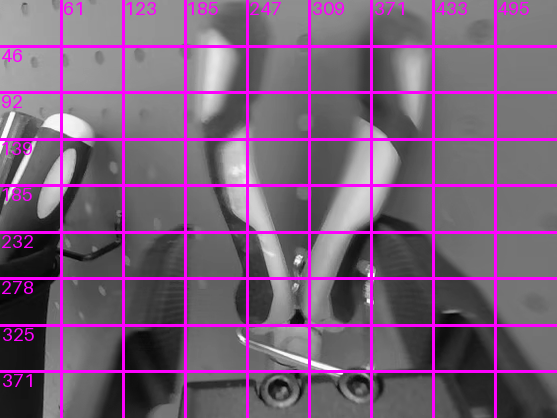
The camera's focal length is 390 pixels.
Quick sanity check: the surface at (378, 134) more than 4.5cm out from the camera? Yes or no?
Yes.
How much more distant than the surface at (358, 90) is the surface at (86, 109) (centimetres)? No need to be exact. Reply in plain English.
My estimate is 6cm.
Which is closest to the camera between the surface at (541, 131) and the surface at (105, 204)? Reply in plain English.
The surface at (541, 131), I think.
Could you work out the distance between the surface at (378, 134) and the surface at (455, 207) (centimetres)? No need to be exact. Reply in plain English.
Close to 4cm.
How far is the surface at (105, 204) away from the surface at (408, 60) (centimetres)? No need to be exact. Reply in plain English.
They're about 16cm apart.
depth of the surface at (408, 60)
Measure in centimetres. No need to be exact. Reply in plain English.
Estimated at 11cm.
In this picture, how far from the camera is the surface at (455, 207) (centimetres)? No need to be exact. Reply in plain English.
It's 13cm away.
